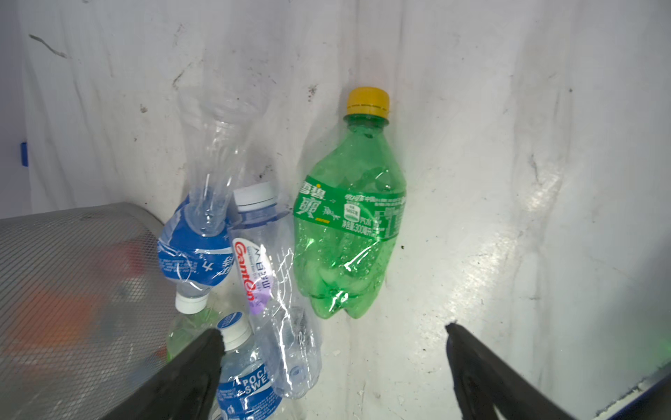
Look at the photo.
1. fingertips to the green bottle seen at x=348, y=225, forward component along the gripper's axis only?
7.7 centimetres.
2. Which side would I find the green bottle seen at x=348, y=225 on relative to my fingers, left or right?
Right.
3. vertical offset, wrist-cam image, gripper line to the green bottle seen at x=348, y=225
Up by 0.2 centimetres.
